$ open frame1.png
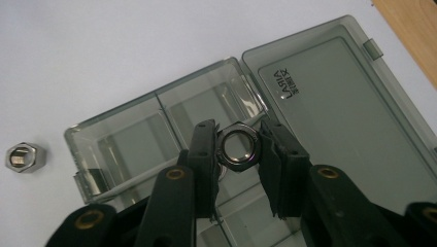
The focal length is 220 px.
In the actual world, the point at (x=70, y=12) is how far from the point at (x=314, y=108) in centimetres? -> 23 centimetres
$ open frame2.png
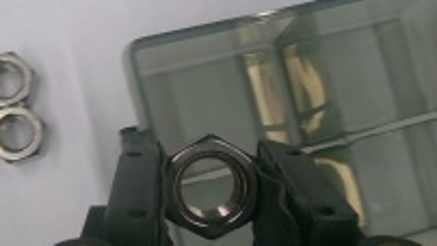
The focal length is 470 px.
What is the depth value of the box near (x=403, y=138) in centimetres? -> 21 centimetres
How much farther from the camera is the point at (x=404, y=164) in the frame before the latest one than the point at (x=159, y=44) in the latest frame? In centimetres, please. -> 4 centimetres
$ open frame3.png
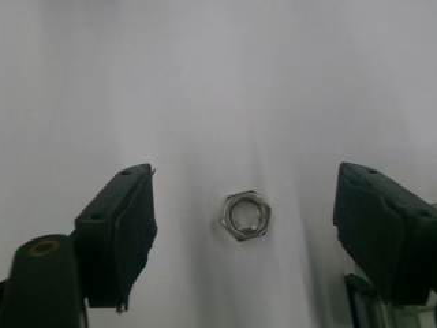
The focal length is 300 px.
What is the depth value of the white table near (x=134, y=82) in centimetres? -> 14 centimetres
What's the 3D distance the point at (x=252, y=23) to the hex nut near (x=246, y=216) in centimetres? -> 10 centimetres
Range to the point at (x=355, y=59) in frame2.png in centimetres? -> 21 centimetres
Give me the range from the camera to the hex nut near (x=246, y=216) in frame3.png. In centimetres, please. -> 14 centimetres
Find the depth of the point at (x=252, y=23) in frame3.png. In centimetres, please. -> 15 centimetres
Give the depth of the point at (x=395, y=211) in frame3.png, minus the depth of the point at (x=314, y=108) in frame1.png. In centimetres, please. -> -12 centimetres
